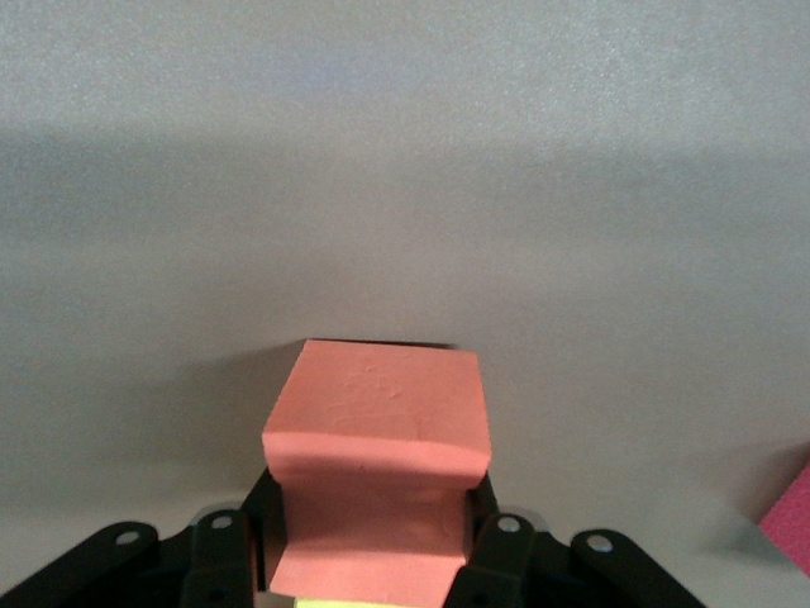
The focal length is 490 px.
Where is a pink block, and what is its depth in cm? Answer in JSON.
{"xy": [375, 437], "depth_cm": 12.7}
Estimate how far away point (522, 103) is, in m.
0.16
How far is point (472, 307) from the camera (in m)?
0.18
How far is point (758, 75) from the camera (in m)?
0.17
